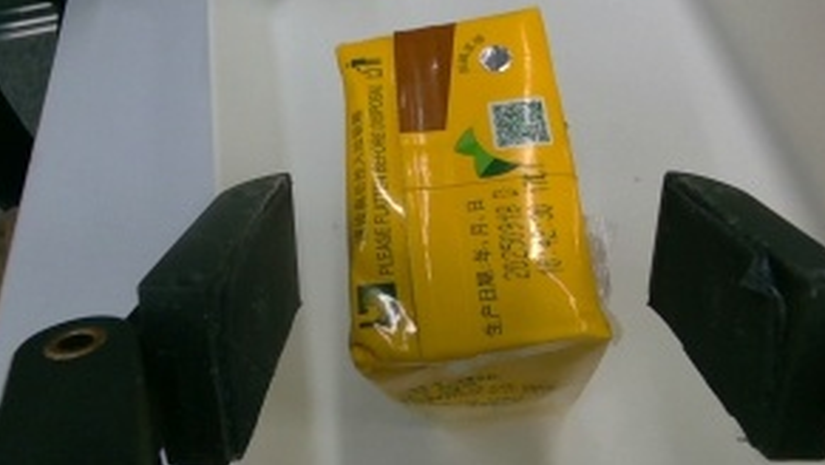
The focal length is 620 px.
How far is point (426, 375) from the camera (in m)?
0.102
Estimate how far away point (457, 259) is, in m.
0.096
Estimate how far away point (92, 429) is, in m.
0.055
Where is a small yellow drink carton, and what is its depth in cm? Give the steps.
Position in the image: (477, 318)
Edge pixels: (348, 239), (577, 198)
Size in the image = √((577 - 348)² + (239 - 198)²) = 233 px
True size ≈ 3.7 cm
Depth = focal length × true size / size in the image = 620 × 3.7 / 233 = 9.8 cm
